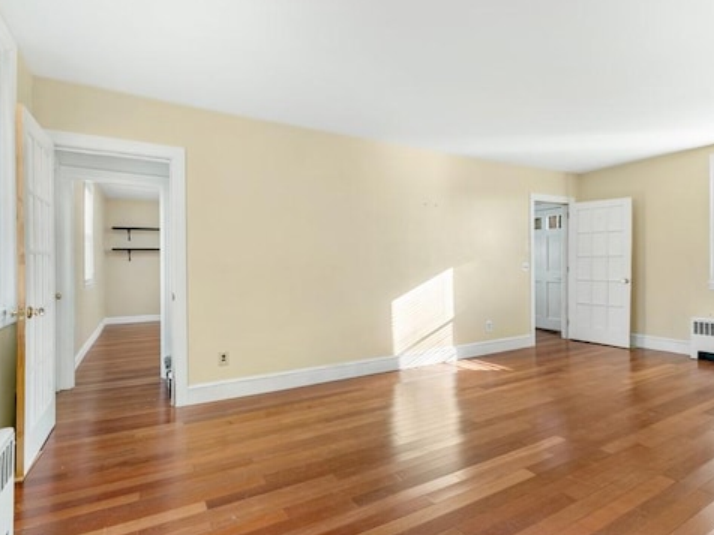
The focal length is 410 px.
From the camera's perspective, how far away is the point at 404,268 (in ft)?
14.8

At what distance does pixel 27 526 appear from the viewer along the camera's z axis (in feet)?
5.87

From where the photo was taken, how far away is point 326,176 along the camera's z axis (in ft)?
13.2

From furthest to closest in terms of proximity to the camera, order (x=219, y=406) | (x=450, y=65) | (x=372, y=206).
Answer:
(x=372, y=206), (x=219, y=406), (x=450, y=65)

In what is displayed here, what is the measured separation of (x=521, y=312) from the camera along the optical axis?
550 centimetres

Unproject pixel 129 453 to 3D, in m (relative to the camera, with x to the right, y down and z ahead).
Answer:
(-1.38, 1.13, 2.49)

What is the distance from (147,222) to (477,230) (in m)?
6.77

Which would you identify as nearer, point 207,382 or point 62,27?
point 62,27

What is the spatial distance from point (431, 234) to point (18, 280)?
3688 millimetres

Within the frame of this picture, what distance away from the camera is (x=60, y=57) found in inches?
103

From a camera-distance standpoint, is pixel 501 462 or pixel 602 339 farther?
pixel 602 339

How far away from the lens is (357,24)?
228cm

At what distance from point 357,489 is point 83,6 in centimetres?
283

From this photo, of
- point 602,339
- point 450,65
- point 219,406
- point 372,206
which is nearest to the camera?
point 450,65

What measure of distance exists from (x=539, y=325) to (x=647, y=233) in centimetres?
233

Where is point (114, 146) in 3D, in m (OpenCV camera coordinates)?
(-1.81, -0.91, 3.11)

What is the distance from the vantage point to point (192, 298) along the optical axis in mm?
3380

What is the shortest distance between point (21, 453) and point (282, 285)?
2118mm

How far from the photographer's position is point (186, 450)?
253 cm

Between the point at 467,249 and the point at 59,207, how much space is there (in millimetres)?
4283

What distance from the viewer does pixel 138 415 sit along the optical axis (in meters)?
3.12

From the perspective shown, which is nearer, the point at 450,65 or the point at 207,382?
the point at 450,65

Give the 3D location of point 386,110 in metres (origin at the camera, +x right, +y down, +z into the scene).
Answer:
(0.25, -1.33, 3.49)
